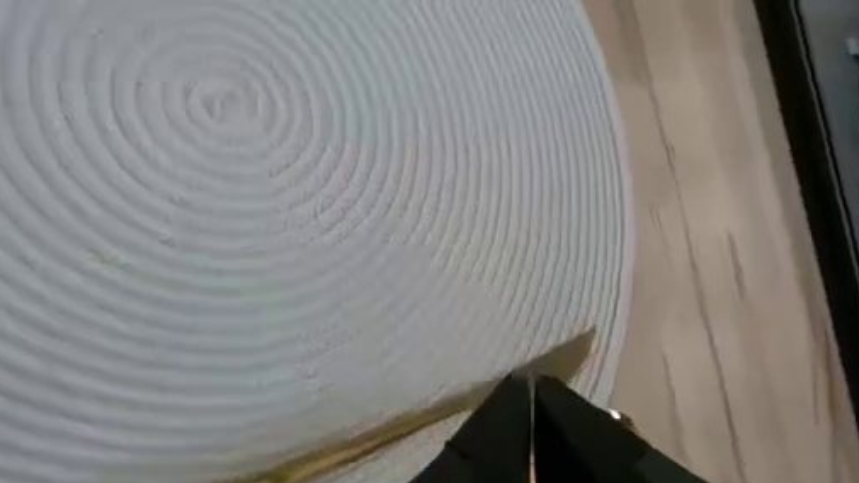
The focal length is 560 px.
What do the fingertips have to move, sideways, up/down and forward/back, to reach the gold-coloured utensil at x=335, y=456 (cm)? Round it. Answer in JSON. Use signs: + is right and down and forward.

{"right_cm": -6, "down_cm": 5, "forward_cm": 5}

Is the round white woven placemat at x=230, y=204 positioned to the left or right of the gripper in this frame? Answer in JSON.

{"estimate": "left"}

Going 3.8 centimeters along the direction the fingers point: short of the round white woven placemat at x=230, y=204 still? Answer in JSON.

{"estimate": true}

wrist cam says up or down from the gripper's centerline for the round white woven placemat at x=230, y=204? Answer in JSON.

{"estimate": "up"}

